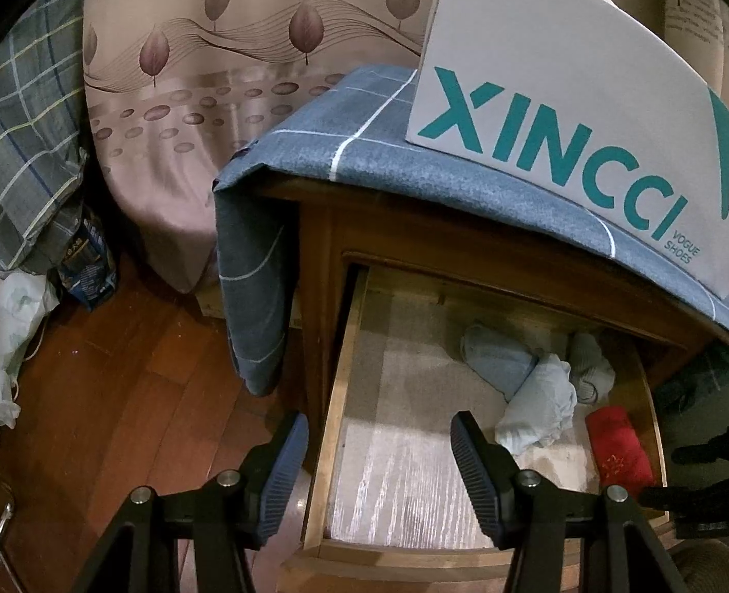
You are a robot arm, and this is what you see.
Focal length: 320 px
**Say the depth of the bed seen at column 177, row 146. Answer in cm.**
The camera is 43.1 cm from the bed seen at column 177, row 146.

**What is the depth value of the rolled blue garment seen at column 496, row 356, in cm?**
Depth: 30.0 cm.

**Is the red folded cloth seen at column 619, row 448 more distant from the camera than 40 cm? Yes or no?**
No

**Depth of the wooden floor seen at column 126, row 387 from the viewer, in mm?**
Roughly 485 mm.

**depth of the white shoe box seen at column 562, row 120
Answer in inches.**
It's 4.3 in away.

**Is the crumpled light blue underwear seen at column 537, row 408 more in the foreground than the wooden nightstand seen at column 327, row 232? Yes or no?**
No

